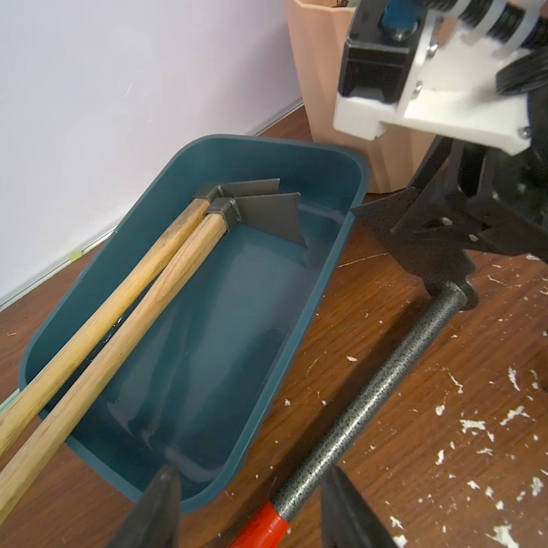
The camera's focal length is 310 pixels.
Input: Was the camera aimed too far left to have the dark speckled metal shaft centred?
a: yes
b: no
Output: a
Input: If detections are sorted by top-left-origin y in descending order, which comes first, the blade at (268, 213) or the red grip?
a: the red grip
b: the blade
Output: a
Input: To stop the dark speckled metal shaft from being pushed sideways into the red grip, which side of the dark speckled metal shaft should a stopper go on, right or left, as the camera sees it?
a: right
b: left
Output: b
Input: Compared with the blade, does the red grip need the focus ring turned more toward infinity?
a: no
b: yes
Output: a
